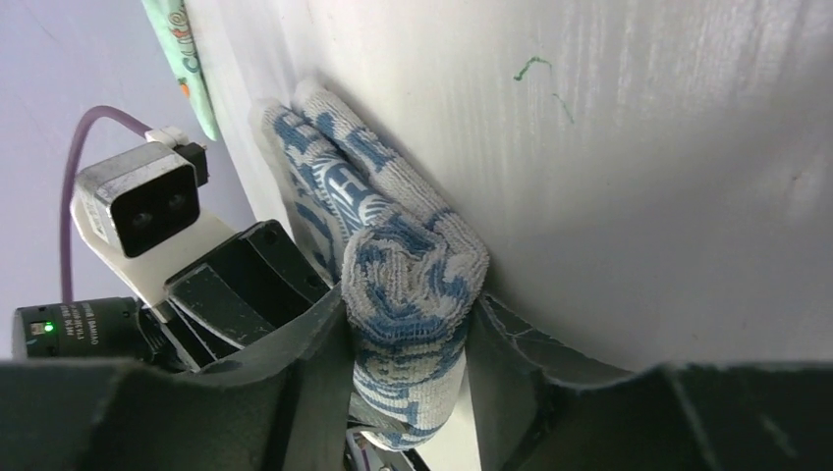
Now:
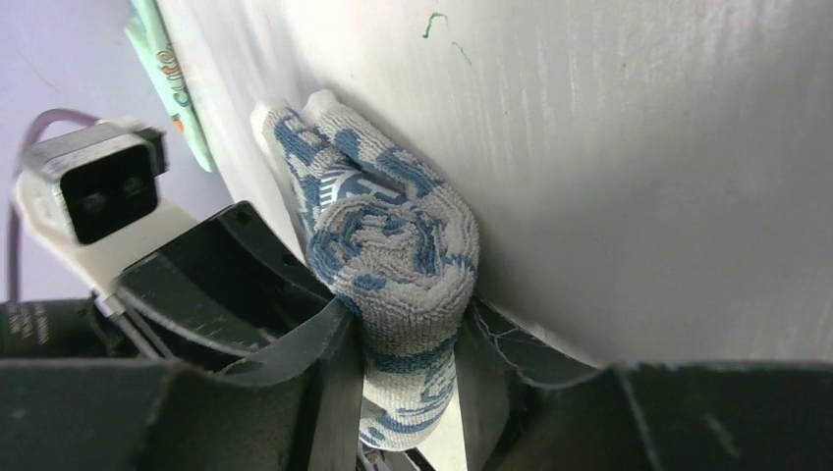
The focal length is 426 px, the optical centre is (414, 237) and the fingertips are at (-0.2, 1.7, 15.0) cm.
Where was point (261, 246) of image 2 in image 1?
[287, 267]
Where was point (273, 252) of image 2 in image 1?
[298, 274]
